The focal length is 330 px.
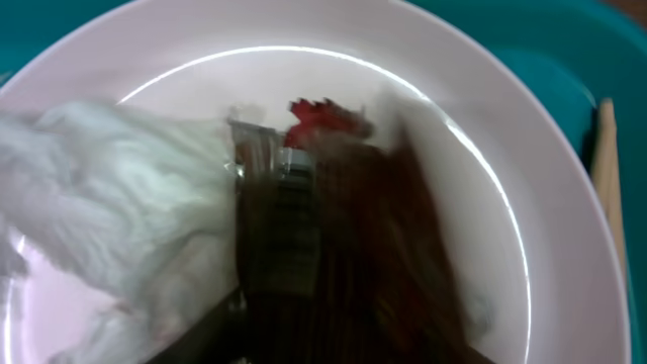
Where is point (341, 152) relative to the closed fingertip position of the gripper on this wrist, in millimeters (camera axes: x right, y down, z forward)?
(6, -43, 0)

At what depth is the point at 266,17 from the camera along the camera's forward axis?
0.339 feet

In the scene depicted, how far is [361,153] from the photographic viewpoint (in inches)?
3.81

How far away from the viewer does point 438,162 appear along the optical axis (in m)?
0.100

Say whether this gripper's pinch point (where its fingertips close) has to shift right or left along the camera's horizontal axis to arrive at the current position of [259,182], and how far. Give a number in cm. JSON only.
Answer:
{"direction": "left", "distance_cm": 1.7}

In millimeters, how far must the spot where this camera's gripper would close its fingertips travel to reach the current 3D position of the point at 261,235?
26

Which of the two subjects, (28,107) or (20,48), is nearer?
(28,107)

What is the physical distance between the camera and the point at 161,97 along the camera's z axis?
3.94 inches

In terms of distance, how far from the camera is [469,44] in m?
0.100

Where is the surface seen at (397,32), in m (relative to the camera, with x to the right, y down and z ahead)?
(0.024, -0.047, 0.103)

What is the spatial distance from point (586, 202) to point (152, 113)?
132 millimetres

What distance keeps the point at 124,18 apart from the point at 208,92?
0.030 metres

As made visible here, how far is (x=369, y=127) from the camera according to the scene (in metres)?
0.100

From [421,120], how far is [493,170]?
0.027m

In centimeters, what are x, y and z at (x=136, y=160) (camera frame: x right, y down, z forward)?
(-5.2, -0.6, 9.3)

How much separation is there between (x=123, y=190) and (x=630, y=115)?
16.1 cm

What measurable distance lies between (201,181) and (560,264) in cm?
10.5

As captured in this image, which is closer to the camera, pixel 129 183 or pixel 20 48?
pixel 129 183

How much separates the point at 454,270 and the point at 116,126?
106 millimetres

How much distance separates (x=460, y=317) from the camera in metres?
0.092

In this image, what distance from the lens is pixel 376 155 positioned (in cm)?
9.8

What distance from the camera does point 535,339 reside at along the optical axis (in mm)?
92

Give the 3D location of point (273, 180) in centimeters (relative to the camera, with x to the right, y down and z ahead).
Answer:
(-1.3, 0.0, 9.3)
